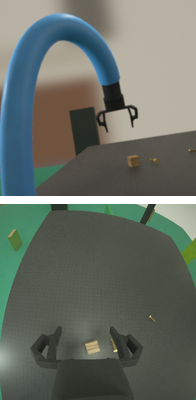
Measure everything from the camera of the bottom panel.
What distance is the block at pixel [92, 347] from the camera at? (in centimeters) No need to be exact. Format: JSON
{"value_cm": 24}
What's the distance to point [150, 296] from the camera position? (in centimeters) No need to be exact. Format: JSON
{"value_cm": 36}
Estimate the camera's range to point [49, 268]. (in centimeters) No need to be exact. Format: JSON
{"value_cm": 32}
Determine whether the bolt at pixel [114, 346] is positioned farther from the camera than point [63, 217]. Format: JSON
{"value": false}
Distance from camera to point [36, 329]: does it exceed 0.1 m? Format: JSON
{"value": true}
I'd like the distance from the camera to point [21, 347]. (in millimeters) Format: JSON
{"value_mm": 225}
